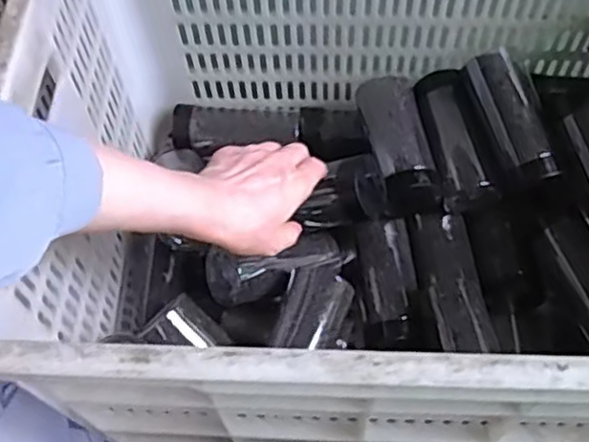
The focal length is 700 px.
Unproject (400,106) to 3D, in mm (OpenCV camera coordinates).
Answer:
(114, -123, 747)

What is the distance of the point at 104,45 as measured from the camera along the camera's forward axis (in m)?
0.660

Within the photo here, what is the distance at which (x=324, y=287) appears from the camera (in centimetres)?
63.3

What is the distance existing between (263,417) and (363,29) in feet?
1.315

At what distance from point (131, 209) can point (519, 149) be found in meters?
0.393

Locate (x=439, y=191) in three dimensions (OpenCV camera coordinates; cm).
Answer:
(14.2, -2.9, 67.8)

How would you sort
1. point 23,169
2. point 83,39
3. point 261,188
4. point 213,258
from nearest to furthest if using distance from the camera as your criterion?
point 23,169, point 261,188, point 83,39, point 213,258

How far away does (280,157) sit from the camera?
0.568 metres

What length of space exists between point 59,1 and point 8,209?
255mm

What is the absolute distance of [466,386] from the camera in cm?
36.3

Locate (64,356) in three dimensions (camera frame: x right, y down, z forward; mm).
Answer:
(-121, 71, 373)

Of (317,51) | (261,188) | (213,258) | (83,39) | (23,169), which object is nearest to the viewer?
(23,169)

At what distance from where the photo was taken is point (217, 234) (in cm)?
50.8

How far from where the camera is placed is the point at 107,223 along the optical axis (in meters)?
0.430

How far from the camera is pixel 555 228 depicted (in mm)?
657

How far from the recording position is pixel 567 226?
65.9 centimetres

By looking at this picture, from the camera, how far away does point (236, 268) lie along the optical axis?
0.662m

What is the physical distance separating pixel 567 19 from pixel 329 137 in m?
0.274

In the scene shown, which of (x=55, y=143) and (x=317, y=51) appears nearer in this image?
(x=55, y=143)

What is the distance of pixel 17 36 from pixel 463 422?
1.344 feet

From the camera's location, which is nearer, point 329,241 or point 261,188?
point 261,188

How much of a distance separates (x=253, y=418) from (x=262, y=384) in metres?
0.142

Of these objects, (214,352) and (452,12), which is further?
(452,12)
